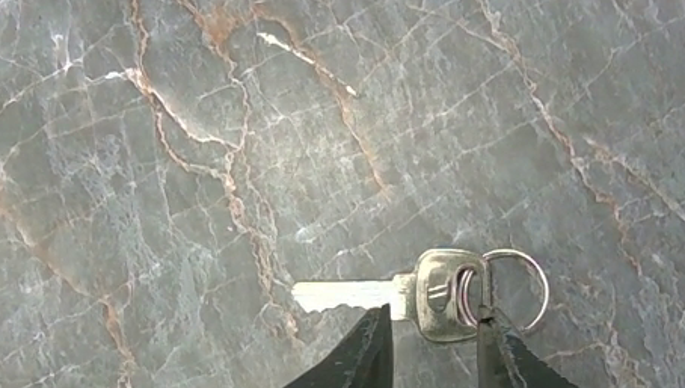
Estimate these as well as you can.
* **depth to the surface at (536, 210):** 17 cm
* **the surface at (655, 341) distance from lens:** 16 cm
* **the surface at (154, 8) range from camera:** 20 cm
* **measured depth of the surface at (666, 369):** 15 cm
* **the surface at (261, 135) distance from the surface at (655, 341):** 12 cm
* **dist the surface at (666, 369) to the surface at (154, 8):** 17 cm
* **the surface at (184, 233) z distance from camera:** 19 cm
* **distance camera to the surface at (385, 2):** 19 cm
